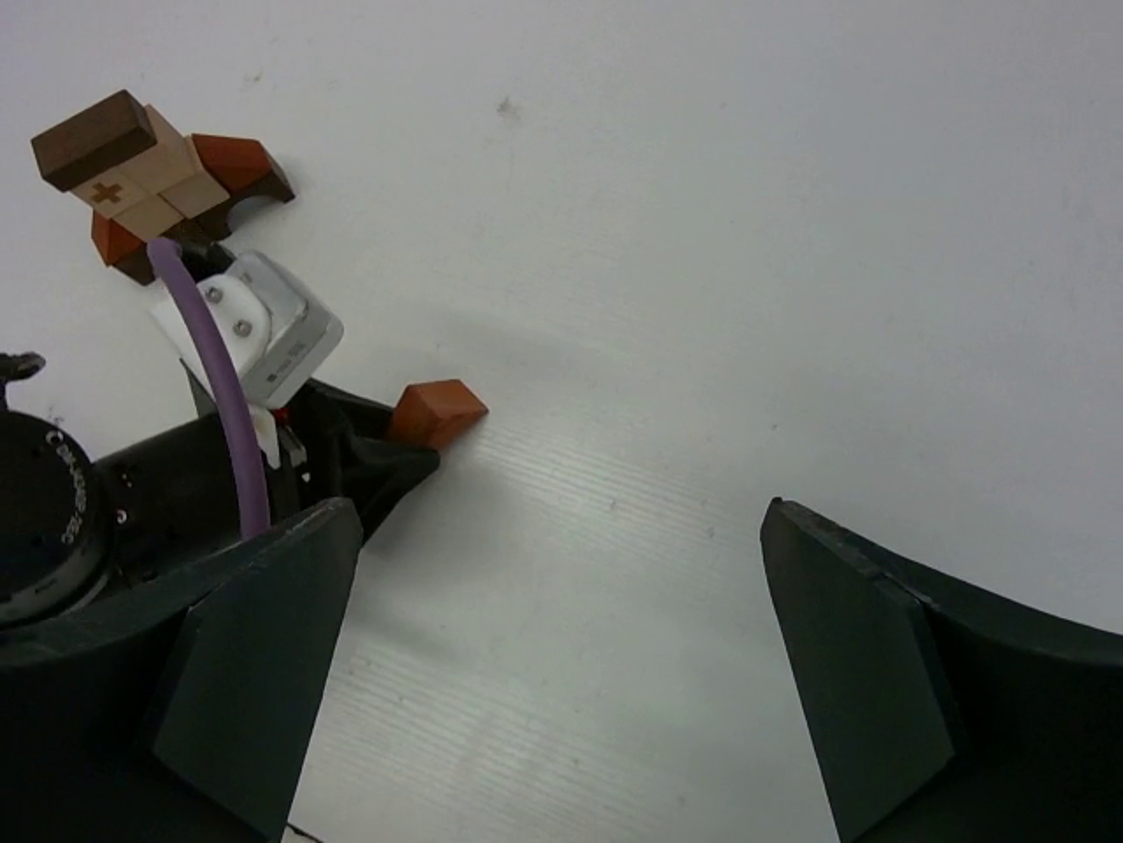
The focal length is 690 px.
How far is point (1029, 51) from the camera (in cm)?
41.6
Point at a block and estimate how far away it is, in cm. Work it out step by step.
Location: (434, 413)
Edges: (396, 406), (478, 419)
Size in pixels = √((478 - 396)² + (419 - 406)²) = 83 px
True size ≈ 4.6 cm
Depth = focal length · true size / size in pixels = 690 · 4.6 / 83 = 38.2 cm
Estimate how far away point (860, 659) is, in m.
0.100
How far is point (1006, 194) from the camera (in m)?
0.393
